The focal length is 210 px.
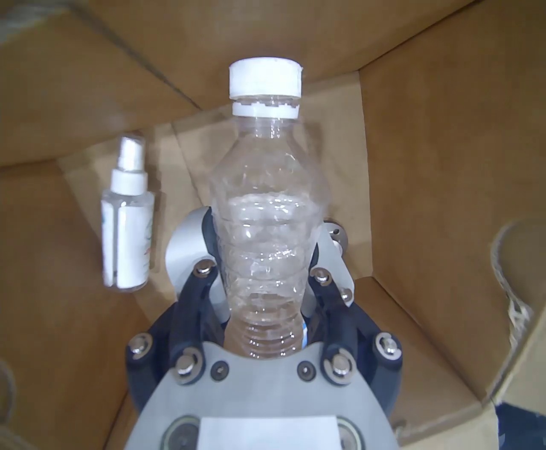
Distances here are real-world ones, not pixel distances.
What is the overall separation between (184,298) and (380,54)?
198mm

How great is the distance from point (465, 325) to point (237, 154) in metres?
0.18

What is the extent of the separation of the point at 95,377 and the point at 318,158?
29.1 cm

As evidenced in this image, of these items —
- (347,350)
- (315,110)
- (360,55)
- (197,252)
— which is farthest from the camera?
(315,110)

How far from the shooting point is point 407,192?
159 mm

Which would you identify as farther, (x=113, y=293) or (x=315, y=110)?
(x=113, y=293)

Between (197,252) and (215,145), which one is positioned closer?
(197,252)

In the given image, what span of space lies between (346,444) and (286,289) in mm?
68

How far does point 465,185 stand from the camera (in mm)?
109

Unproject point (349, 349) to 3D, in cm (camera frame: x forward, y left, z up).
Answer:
(6.4, -2.7, -3.9)

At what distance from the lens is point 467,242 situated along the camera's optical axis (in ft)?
0.38

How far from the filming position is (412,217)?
0.16 meters

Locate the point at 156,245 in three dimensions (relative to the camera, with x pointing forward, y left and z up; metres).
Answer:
(0.219, 0.118, -0.020)

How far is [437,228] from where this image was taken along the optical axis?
0.14m

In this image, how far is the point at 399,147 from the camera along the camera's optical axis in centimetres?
15.4

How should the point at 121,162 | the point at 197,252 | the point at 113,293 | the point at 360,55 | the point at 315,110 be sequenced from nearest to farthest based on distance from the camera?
the point at 197,252
the point at 360,55
the point at 121,162
the point at 315,110
the point at 113,293

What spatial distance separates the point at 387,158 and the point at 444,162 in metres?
0.06

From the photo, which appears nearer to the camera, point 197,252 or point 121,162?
point 197,252

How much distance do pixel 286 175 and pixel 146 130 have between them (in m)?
0.15

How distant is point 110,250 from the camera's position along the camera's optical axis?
0.17 m

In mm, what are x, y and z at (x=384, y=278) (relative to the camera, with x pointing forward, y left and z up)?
(230, -135, -58)

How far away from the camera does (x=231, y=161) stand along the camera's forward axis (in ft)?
0.31

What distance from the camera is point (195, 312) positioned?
0.08 meters
